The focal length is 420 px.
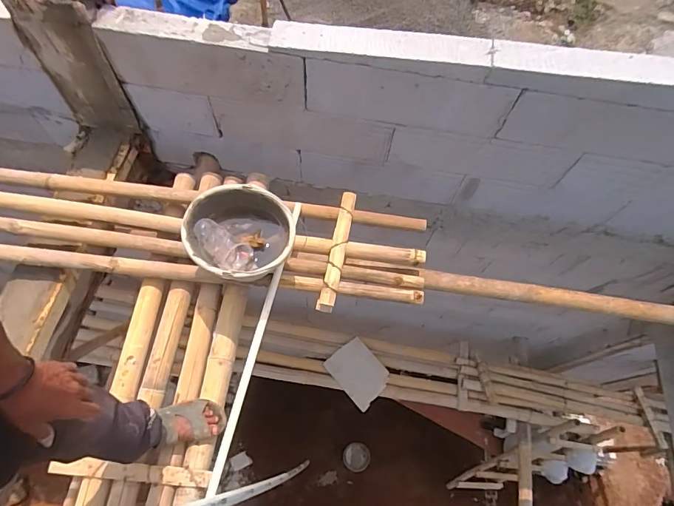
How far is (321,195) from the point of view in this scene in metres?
1.792

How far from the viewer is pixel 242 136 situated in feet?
5.097

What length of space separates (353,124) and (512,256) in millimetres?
1127

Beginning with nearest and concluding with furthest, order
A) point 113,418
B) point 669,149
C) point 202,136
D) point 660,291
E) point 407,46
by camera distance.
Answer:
point 113,418
point 407,46
point 669,149
point 202,136
point 660,291

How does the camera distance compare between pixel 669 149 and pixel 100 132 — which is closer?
pixel 669 149

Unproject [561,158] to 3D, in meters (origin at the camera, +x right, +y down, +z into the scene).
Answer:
(0.733, -0.308, 1.381)

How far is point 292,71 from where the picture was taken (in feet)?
3.996

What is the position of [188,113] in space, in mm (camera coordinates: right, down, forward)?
(-518, -487, 1476)

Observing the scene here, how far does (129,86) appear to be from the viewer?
1384mm

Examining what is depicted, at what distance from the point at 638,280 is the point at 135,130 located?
2340mm

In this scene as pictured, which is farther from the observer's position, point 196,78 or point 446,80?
point 196,78

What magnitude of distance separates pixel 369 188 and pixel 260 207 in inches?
24.55

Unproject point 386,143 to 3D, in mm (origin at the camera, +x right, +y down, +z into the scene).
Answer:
(171, -374, 1449)

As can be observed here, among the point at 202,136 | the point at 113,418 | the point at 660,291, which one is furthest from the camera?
the point at 660,291

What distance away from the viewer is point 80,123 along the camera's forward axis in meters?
1.580

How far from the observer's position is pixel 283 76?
4.081 feet

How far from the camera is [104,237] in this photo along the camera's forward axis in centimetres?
133.6

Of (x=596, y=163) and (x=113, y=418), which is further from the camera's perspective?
(x=596, y=163)

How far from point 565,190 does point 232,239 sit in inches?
46.52

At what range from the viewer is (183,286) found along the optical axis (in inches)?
52.54

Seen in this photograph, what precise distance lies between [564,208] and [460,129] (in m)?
0.604

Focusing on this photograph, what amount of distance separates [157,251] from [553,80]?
1242 mm

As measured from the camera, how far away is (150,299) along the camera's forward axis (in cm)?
132.6
